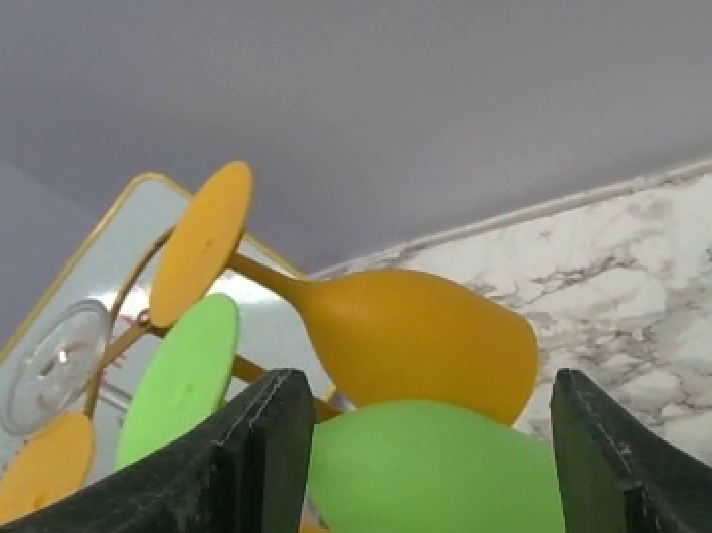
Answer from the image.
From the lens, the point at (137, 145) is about 84.9 cm away.
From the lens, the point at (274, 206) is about 88.2 cm away.
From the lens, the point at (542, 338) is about 64.4 cm away.
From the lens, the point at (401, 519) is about 29.1 cm away.
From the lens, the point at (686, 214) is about 60.6 cm away.
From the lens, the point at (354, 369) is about 35.8 cm away.
